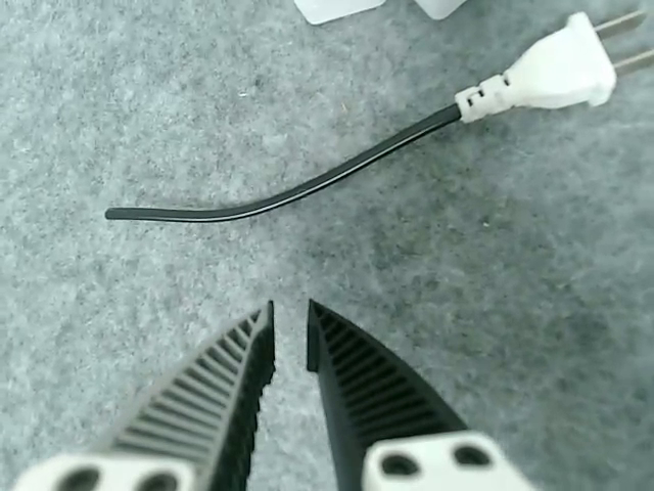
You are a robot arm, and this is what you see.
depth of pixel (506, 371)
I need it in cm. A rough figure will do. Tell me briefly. 14 centimeters from the camera.
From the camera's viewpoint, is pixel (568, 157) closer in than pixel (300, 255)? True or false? true
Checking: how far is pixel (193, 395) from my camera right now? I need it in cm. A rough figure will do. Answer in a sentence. The camera is 9 centimeters from pixel (193, 395).
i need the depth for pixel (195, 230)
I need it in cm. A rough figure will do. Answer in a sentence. It's 17 centimeters away.
